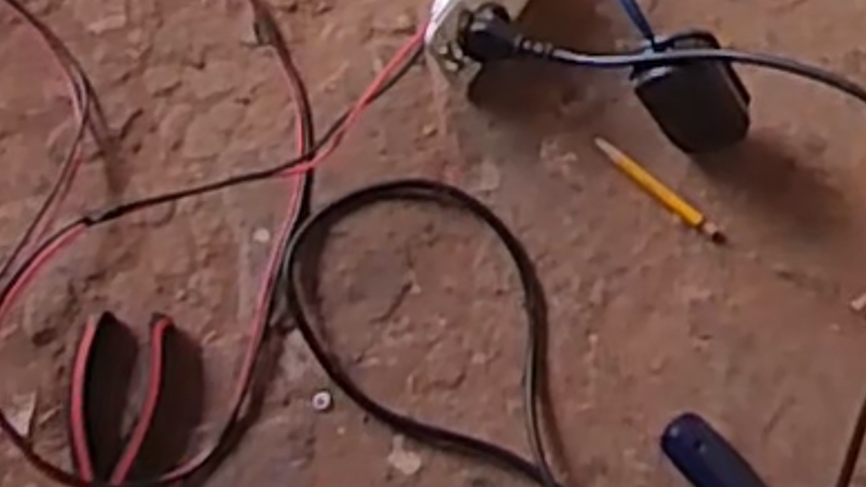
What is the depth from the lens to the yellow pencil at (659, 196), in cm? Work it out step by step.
Opposite edges: (594, 140), (724, 241)
Actual size across the view ≈ 9.8 cm
Size in pixels = √((724 − 594)² + (241 − 140)²) = 165 px
Focal length ≈ 1310 px
Depth = focal length × actual size ÷ size in pixels = 1310 × 9.8 ÷ 165 = 77.8 cm
